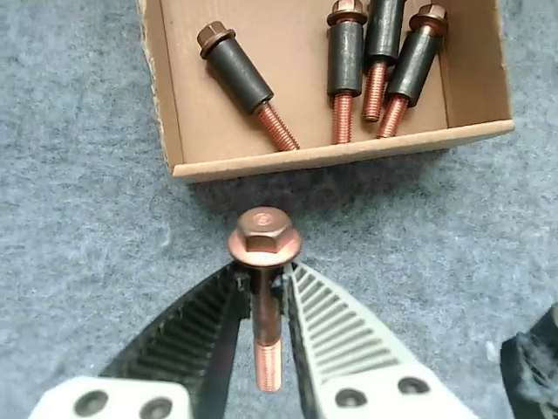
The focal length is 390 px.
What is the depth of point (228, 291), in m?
0.111
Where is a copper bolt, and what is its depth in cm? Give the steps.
Pixel: (377, 74)
Opposite edges: (370, 122), (378, 59)
Span in the image = sqrt((378 - 370)^2 + (122 - 59)^2) = 64 px
Physical span: about 3.2 cm
Distance from the camera = focal length * physical span / span in the image = 390 * 3.2 / 64 = 19.5 cm
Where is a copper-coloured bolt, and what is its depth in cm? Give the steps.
Pixel: (429, 24)
Opposite edges: (396, 67), (426, 77)
Span in the image = sqrt((426 - 396)^2 + (77 - 67)^2) = 32 px
Physical span: about 1.7 cm
Distance from the camera = focal length * physical span / span in the image = 390 * 1.7 / 32 = 20.7 cm
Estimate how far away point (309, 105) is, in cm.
21.3
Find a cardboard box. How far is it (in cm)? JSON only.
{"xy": [210, 141], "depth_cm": 20.6}
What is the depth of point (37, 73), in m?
0.199
